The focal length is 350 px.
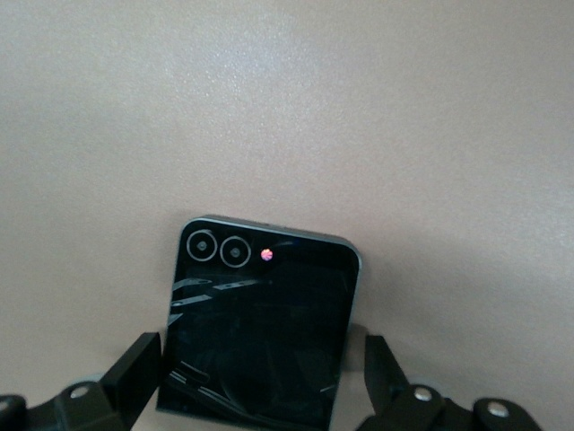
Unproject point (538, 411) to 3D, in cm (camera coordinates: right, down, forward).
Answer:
(10.7, 8.3, 14.7)

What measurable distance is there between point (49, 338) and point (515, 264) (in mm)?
208

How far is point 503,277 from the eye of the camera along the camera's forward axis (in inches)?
5.65

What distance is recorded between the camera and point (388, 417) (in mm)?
90

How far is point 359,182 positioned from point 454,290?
0.199 ft

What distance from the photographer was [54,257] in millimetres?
155

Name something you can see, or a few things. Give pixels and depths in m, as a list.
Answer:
- small black phone (260, 324): 0.138 m

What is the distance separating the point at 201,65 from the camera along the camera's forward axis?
0.144 m

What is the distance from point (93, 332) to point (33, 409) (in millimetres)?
54

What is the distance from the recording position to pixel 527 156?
139 mm

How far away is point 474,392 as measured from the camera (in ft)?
0.487

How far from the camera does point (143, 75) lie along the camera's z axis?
145 mm

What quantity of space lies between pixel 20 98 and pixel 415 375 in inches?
8.26

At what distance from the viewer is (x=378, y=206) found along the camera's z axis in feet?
0.473

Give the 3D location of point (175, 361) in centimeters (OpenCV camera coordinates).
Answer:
(-4.6, 5.9, 14.1)
